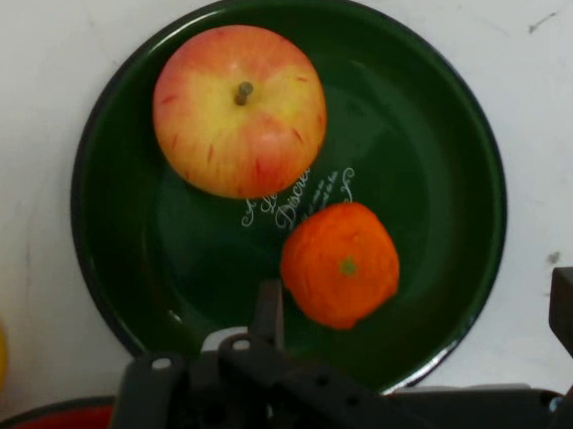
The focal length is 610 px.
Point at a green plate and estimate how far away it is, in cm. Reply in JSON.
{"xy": [175, 257], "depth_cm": 32.8}
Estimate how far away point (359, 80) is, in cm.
35.3
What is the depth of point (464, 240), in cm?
33.1
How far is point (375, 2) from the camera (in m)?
0.370
